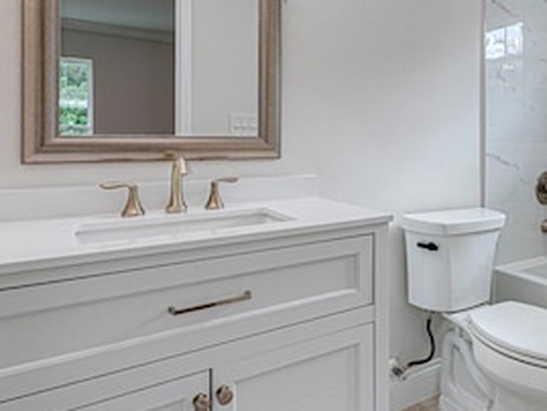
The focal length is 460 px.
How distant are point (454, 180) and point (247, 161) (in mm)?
929

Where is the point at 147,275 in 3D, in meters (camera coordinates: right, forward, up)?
(-0.22, 1.03, -0.12)

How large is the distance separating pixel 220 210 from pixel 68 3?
26.8 inches

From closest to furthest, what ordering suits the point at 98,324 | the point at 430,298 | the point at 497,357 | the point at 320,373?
the point at 98,324
the point at 320,373
the point at 497,357
the point at 430,298

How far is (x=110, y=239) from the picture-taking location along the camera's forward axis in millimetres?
1314

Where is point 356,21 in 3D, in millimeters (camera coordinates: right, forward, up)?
(315, 1648, 693)

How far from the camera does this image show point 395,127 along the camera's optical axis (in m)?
1.77

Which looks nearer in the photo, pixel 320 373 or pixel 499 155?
pixel 320 373

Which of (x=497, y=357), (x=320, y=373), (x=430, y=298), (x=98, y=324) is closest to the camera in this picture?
(x=98, y=324)

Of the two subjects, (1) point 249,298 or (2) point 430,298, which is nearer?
(1) point 249,298

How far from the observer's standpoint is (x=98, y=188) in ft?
4.67

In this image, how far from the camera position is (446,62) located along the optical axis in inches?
71.7

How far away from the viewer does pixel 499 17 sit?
74.2 inches

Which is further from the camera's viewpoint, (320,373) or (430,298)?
(430,298)

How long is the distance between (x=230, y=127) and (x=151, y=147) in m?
0.23

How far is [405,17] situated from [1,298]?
1514 mm

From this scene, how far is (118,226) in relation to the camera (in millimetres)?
1296

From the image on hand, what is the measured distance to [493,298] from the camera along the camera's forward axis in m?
2.03

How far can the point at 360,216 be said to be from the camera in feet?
4.00

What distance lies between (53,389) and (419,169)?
4.45ft

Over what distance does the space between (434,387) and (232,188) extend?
123 cm

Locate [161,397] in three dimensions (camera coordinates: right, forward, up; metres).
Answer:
(-0.19, 1.08, -0.37)

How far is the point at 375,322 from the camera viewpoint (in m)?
1.26
